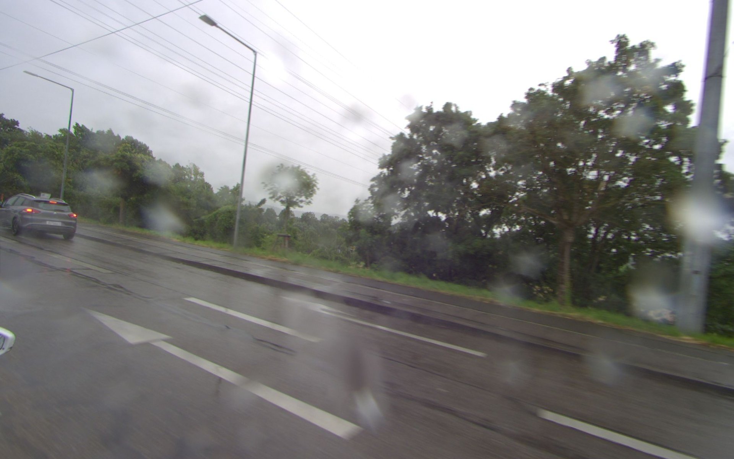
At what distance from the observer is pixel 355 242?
16.5 meters

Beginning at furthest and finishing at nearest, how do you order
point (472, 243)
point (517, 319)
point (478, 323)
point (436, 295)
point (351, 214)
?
point (351, 214) → point (472, 243) → point (436, 295) → point (517, 319) → point (478, 323)

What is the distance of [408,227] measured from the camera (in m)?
19.5

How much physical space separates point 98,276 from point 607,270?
15.0 m

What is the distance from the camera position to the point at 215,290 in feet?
26.9

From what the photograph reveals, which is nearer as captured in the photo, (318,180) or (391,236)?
(318,180)

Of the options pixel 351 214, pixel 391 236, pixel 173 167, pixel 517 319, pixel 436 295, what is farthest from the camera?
pixel 173 167

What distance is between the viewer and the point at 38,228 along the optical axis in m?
12.8

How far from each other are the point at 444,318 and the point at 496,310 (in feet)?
7.25

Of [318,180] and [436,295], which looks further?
[318,180]

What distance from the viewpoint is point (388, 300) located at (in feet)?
30.4

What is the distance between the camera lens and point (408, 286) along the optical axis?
11807 millimetres

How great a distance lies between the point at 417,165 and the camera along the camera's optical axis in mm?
16529

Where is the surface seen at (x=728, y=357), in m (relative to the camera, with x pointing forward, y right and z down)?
(7.23, 6.89, 2.17)

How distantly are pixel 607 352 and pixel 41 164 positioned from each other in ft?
115

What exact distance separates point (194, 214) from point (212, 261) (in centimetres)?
1383

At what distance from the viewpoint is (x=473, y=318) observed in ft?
27.0

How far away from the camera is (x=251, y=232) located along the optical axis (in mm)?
22744

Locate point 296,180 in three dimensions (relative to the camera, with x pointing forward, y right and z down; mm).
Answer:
(15206, -2900, -2296)

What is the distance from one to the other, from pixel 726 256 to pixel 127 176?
25.5 meters

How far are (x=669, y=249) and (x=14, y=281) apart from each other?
57.4 ft

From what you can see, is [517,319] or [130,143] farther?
[130,143]

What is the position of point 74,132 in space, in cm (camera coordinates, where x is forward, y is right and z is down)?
(5710, -4448, -1556)
